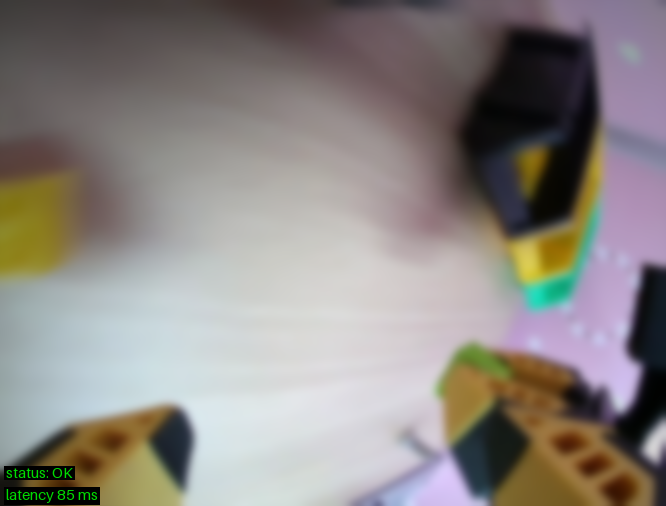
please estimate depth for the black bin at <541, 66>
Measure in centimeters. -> 19.8 centimeters
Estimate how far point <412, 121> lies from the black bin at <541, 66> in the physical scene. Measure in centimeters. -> 13.0 centimeters
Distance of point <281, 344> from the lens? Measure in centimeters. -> 19.1 centimeters
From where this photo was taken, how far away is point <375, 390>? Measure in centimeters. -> 28.3 centimeters
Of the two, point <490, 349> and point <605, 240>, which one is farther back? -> point <605, 240>
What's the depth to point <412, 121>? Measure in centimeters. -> 19.2 centimeters
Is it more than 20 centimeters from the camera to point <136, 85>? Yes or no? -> no
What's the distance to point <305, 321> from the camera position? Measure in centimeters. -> 19.6 centimeters
